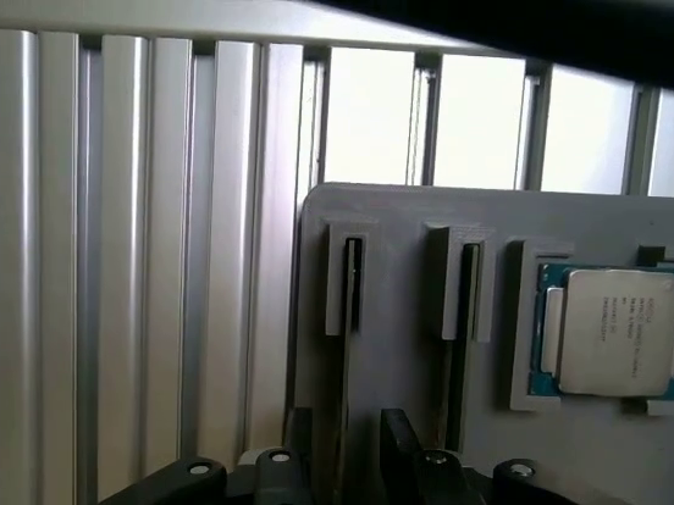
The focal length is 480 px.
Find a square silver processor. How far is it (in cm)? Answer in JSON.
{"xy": [619, 322], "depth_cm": 15.7}
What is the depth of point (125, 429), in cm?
18.1
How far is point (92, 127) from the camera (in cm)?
17.3
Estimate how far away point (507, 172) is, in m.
0.173
